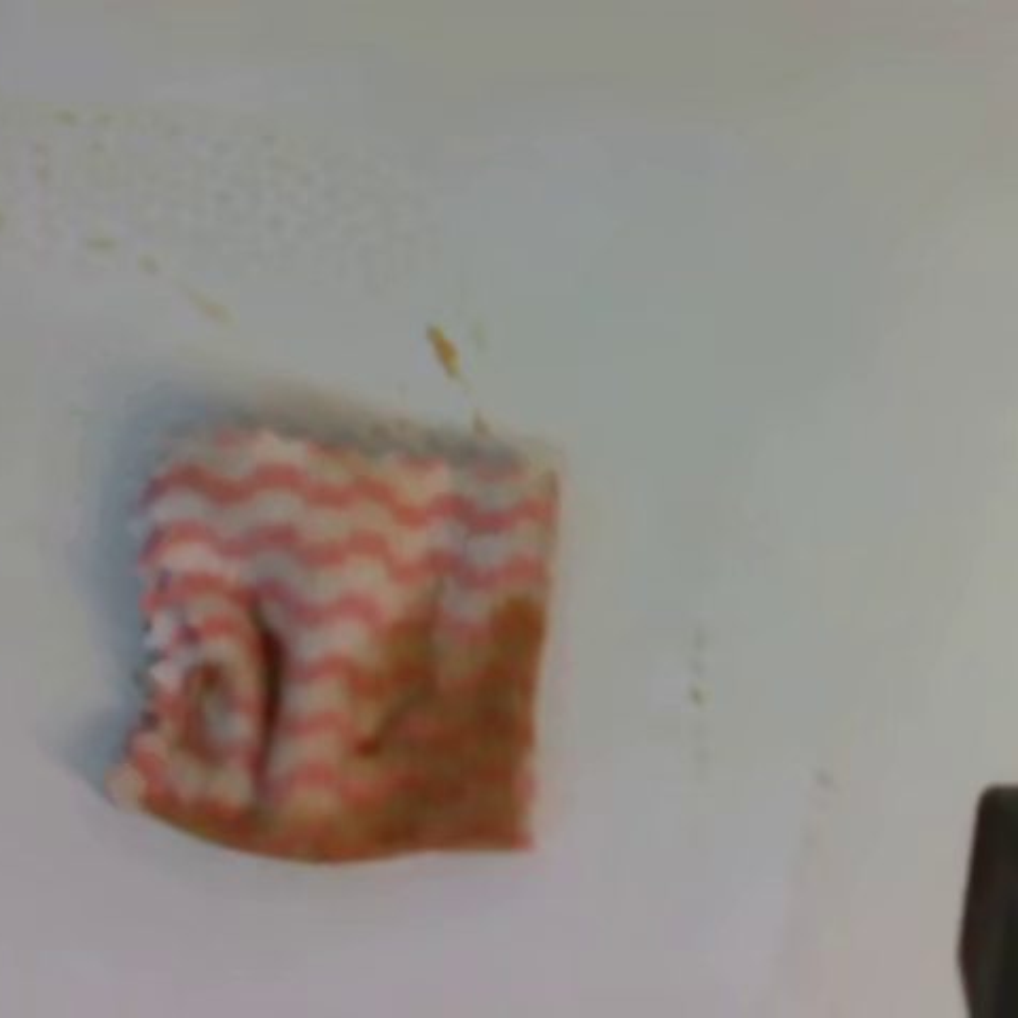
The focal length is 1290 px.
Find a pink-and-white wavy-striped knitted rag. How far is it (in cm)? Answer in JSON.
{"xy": [346, 599], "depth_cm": 32.6}
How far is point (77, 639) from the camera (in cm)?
32.1
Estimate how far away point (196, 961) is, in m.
0.314
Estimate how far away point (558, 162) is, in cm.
36.8
